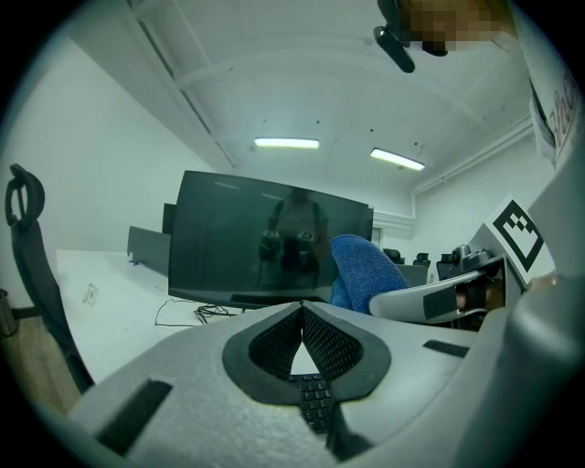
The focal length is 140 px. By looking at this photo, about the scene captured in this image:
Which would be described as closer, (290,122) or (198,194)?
(198,194)

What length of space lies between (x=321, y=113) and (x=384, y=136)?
1.35 m

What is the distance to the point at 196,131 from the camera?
78.04 inches

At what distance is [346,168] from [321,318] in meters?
3.93

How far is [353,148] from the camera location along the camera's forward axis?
2678 mm

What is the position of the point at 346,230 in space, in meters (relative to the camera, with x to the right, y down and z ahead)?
(0.155, -0.009, 0.418)

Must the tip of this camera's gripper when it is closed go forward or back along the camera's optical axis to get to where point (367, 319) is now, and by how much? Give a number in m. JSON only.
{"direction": "back", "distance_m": 0.038}

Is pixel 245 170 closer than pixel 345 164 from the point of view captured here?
No

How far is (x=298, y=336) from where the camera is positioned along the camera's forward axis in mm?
95

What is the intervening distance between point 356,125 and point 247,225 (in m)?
2.97

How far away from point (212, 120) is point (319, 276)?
3644 millimetres

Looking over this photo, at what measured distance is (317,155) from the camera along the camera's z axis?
3099mm

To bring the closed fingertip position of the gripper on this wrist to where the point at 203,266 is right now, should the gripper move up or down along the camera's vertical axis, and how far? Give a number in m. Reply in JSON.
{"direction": "down", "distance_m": 0.034}

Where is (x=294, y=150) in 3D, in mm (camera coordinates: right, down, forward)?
(-62, -2011, 3033)

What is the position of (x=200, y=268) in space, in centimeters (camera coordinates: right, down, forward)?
(-25.8, 9.2, 32.0)

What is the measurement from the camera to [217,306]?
483 mm

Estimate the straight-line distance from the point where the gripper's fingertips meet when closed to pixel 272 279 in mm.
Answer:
275

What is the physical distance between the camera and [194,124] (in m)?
1.86

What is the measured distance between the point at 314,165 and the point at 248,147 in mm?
1785

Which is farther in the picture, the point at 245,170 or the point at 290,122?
the point at 245,170

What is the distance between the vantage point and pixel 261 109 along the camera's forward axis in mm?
2008

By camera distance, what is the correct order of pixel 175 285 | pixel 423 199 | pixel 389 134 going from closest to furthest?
pixel 175 285 < pixel 389 134 < pixel 423 199

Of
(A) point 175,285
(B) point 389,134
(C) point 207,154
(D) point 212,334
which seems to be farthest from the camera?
(C) point 207,154

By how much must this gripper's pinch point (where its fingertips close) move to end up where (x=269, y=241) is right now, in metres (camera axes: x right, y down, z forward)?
(-0.083, -0.032, 0.255)

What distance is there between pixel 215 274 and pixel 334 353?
0.36 metres

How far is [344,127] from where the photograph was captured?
2.22 meters

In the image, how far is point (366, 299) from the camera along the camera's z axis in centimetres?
11.8
